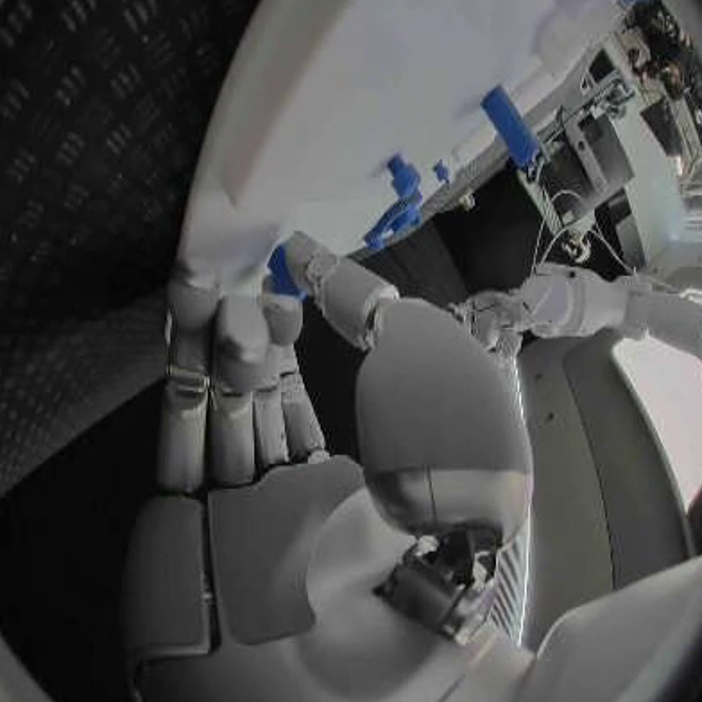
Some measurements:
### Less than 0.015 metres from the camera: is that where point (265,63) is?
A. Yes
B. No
B.

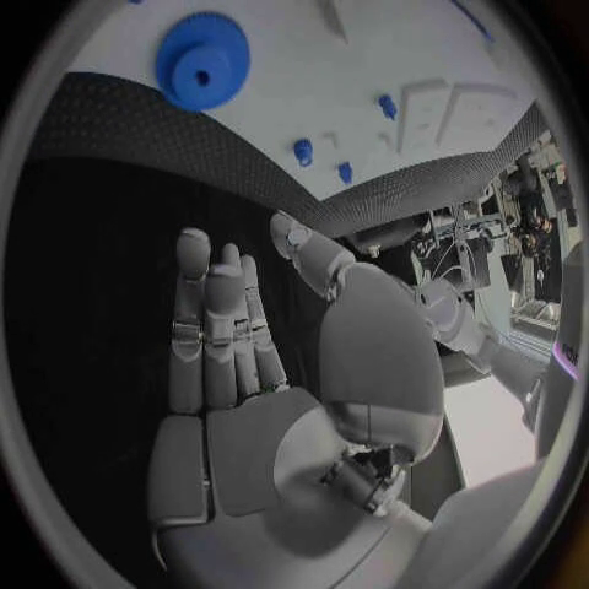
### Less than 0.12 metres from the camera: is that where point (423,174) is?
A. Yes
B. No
B.

